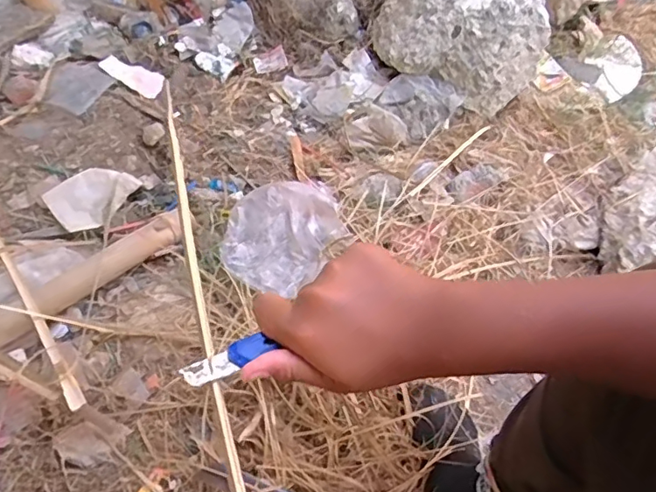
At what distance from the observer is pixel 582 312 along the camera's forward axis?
0.968 feet

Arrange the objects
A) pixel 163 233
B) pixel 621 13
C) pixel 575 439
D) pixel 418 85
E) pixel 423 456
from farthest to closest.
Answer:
pixel 621 13 > pixel 418 85 > pixel 163 233 > pixel 423 456 > pixel 575 439

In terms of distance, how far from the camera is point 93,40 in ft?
3.926

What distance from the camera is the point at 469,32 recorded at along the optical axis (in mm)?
1012

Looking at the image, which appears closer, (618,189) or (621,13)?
(618,189)

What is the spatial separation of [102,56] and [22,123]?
23.1cm

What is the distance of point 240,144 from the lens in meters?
1.040

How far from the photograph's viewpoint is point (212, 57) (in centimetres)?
118.3

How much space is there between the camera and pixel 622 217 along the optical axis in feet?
2.963

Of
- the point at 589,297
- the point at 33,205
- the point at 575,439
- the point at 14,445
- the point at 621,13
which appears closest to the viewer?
the point at 589,297

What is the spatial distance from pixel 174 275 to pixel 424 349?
0.621m

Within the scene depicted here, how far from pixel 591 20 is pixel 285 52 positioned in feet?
2.402

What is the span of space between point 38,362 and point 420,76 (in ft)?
2.843

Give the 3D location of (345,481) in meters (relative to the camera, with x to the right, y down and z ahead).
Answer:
(0.022, 0.299, 0.655)

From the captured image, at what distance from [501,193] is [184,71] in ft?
2.360

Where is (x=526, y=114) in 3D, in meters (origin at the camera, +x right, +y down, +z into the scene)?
(0.428, -0.283, 1.122)

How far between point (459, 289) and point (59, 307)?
681 millimetres

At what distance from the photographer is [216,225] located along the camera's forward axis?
36.35 inches

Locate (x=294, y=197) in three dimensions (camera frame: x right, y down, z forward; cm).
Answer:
(-5.2, -7.7, 84.7)

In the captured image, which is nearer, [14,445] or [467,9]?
[14,445]

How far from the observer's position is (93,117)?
3.547ft

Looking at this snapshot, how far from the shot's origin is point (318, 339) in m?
0.323

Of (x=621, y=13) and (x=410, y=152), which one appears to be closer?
(x=410, y=152)
